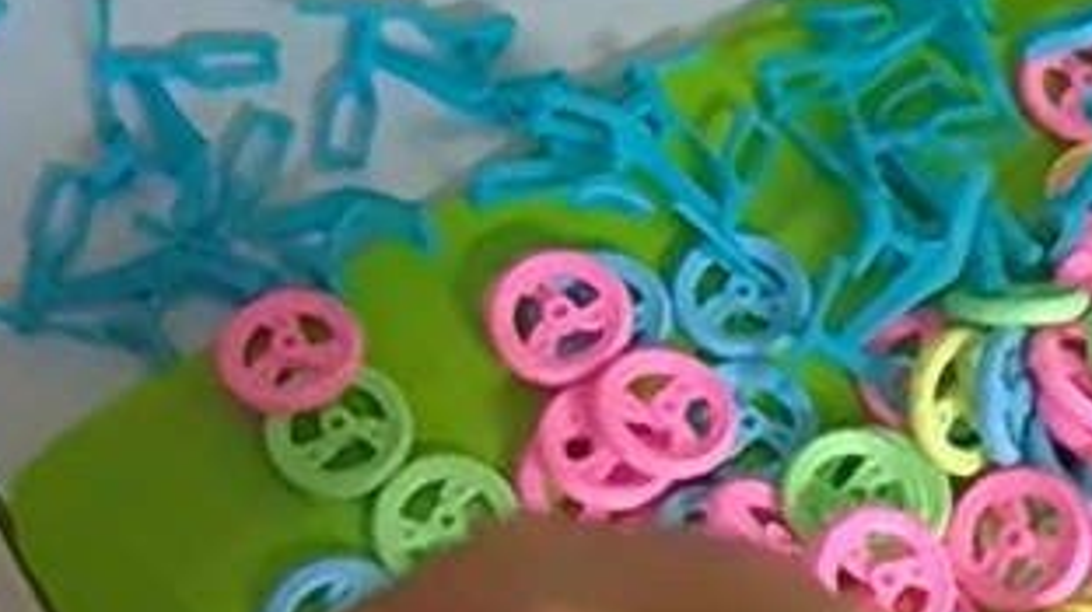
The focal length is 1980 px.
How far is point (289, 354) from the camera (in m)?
0.414
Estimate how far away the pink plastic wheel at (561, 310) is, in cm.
42.1
